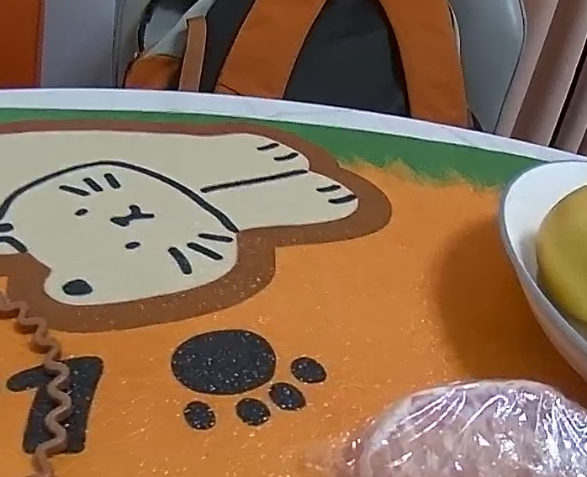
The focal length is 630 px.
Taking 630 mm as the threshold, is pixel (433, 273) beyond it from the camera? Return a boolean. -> False
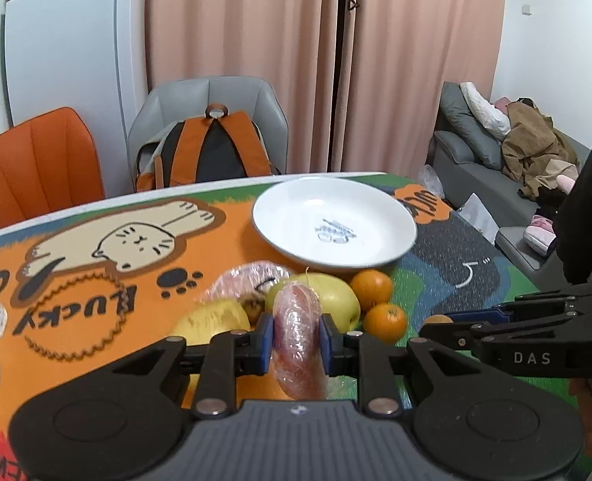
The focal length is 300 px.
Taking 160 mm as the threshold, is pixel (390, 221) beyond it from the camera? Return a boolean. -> True
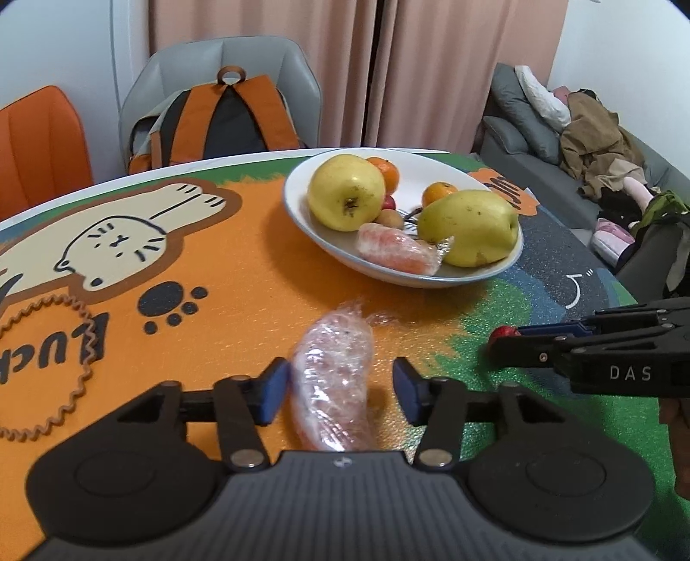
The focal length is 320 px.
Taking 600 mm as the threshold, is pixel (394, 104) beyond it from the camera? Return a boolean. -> True
